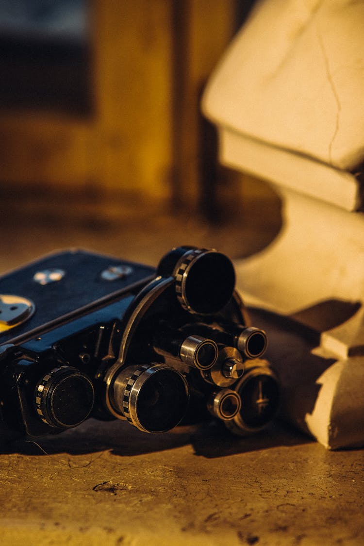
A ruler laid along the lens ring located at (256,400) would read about 4 cm.
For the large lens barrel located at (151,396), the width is 3 cm.
